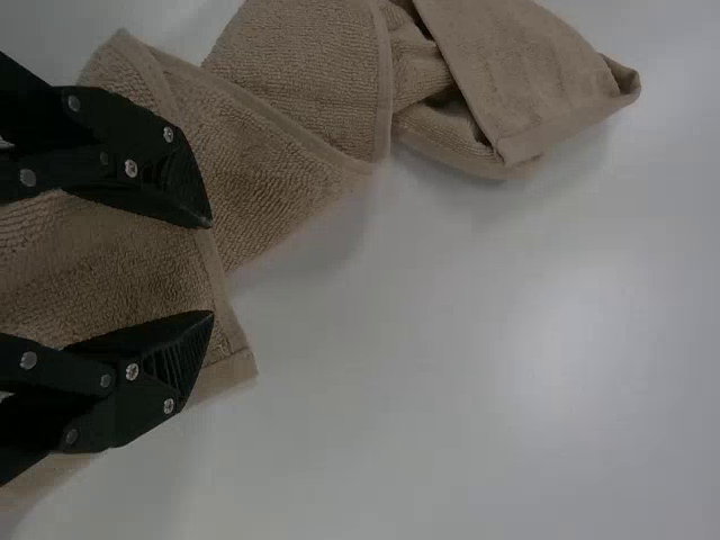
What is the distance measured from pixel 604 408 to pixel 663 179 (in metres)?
0.215

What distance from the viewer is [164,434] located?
19.8 cm

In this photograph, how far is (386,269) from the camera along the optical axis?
0.853 feet

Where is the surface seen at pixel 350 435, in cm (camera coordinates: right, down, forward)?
(-0.8, 8.8, 23.0)

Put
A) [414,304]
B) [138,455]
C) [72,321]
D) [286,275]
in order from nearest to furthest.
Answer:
[72,321]
[138,455]
[286,275]
[414,304]

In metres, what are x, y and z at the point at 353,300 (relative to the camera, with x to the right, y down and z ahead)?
(-0.006, 0.019, 0.248)

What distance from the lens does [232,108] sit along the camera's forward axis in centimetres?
20.1

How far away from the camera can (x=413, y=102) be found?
0.898 ft

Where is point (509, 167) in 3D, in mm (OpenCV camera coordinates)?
(90, -63, 277)

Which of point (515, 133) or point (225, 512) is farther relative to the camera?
point (515, 133)

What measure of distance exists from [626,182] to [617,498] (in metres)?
0.240

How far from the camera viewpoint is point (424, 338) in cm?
26.0

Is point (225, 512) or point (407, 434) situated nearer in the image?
point (225, 512)

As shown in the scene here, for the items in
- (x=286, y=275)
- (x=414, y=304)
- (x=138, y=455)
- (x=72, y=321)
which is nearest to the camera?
(x=72, y=321)

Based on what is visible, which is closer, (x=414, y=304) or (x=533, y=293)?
(x=414, y=304)

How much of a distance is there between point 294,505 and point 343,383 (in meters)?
0.063

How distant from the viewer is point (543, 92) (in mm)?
297

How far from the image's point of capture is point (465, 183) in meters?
0.297

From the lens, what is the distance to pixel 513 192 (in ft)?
1.024

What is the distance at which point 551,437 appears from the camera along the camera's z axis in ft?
0.915

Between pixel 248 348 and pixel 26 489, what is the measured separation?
99 millimetres

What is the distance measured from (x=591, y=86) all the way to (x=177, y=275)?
0.308 metres

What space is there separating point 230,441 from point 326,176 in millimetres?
135
